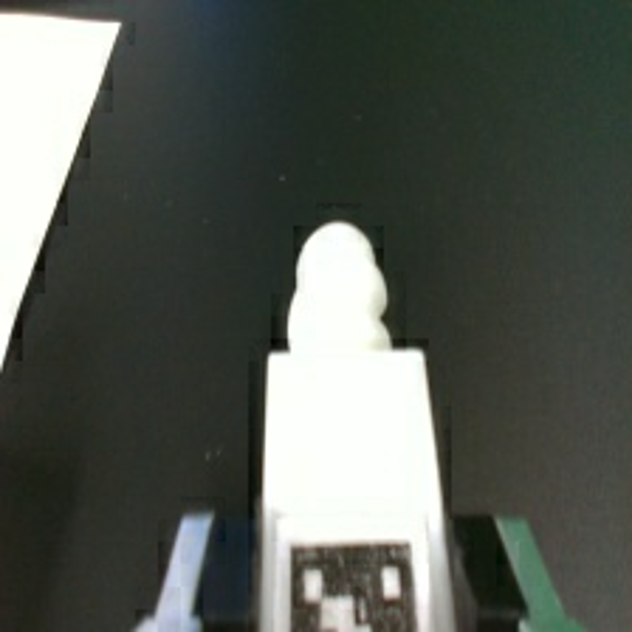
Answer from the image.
If I'm looking through this camera, how far away is the surface at column 311, row 122? In cm, please.
Answer:
16.1 cm
What's the camera's distance to the surface at column 537, row 379? In cm, please.
Answer:
12.2 cm
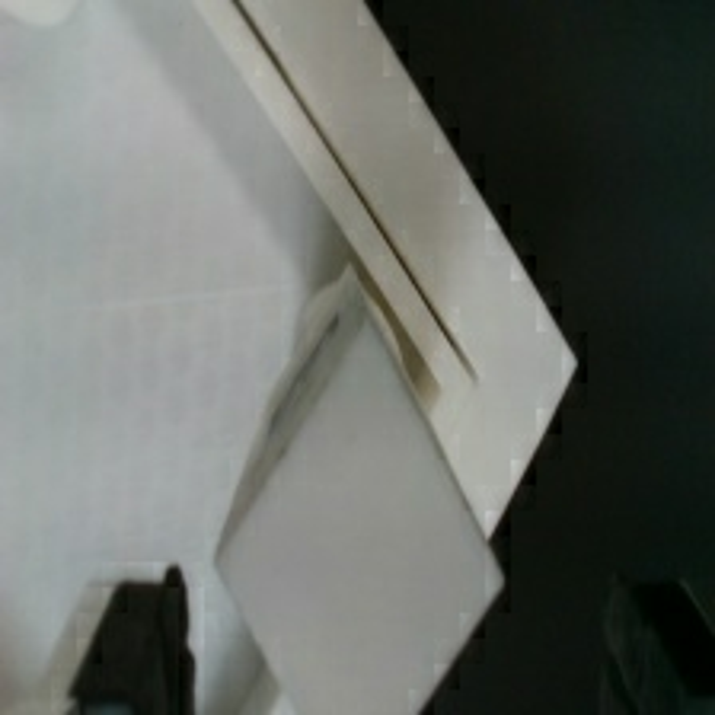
If I'm looking through this camera, how far away is the surface at column 119, row 135? In cm, please.
Answer:
14.9 cm
What's the camera's distance to the surface at column 359, row 445? In cm, please.
Answer:
7.0 cm
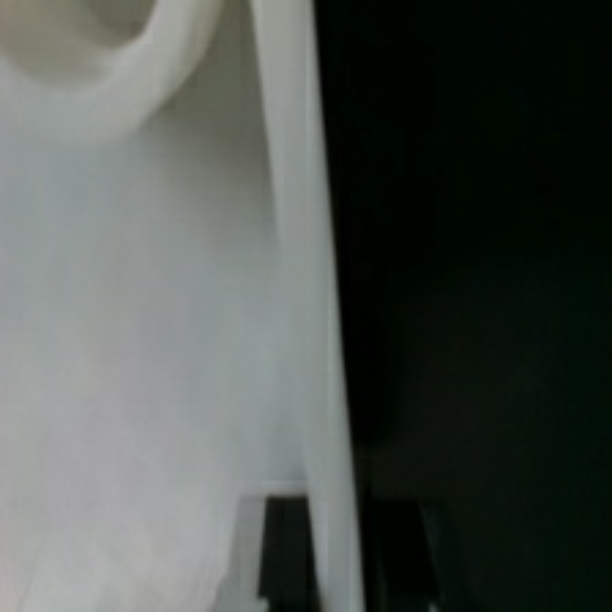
If I'm looking through this camera, how far away is the surface at column 443, row 280? In cm, please.
Answer:
9.2 cm
What's the camera's distance to the surface at column 430, row 290? In cm, please.
Answer:
9.3 cm
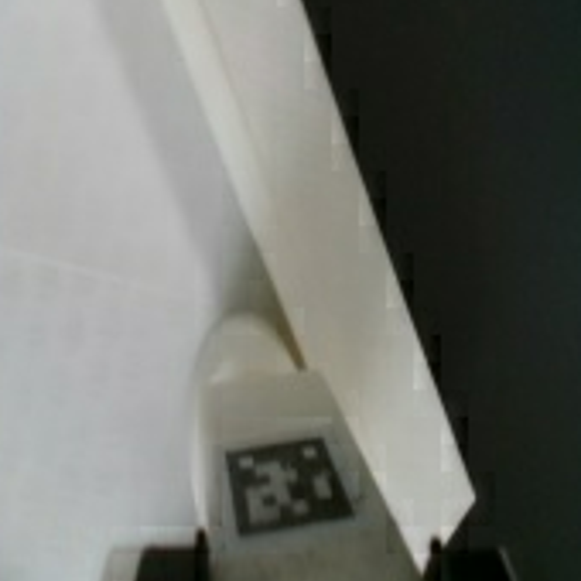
If I'm looking through this camera, how far away is the surface at column 432, row 473? In cm, please.
Answer:
14.9 cm
What's the camera's distance to the surface at column 281, row 227? In cm, please.
Answer:
13.3 cm
